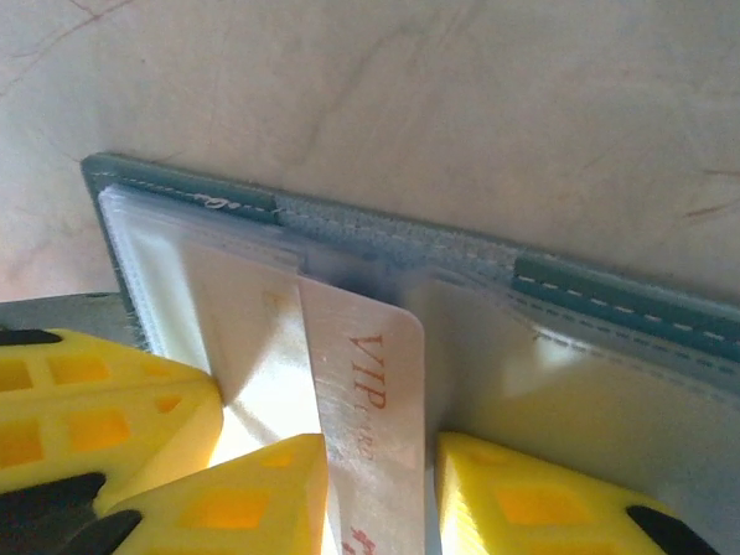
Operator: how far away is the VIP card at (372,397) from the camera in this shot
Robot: 8.6 centimetres.
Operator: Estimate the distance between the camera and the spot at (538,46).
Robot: 5.4 centimetres.
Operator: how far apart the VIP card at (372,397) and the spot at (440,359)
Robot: 1.5 centimetres.
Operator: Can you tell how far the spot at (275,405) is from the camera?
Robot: 10.4 centimetres.
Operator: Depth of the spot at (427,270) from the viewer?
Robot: 7.4 centimetres.
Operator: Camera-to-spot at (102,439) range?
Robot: 9.1 centimetres.
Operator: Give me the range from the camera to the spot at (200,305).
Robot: 10.4 centimetres.
